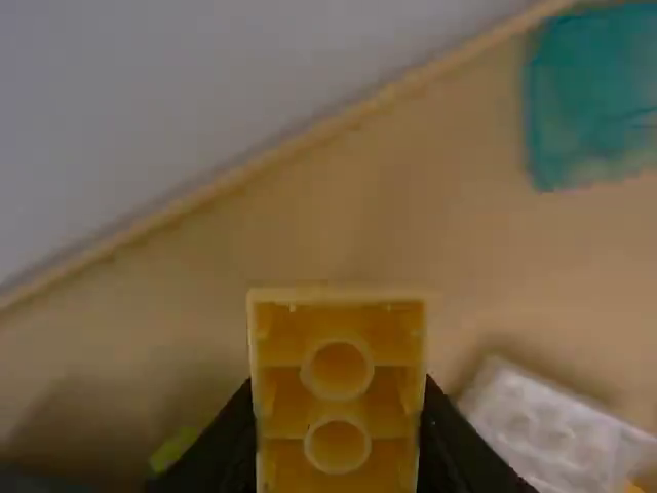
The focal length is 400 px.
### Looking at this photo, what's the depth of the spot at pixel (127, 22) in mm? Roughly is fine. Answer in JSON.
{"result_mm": 103}

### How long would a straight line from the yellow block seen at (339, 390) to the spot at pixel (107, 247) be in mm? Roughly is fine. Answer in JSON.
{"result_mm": 77}

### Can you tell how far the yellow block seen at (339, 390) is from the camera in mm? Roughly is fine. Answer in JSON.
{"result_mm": 69}

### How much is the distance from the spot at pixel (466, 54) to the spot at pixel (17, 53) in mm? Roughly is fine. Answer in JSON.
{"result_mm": 116}

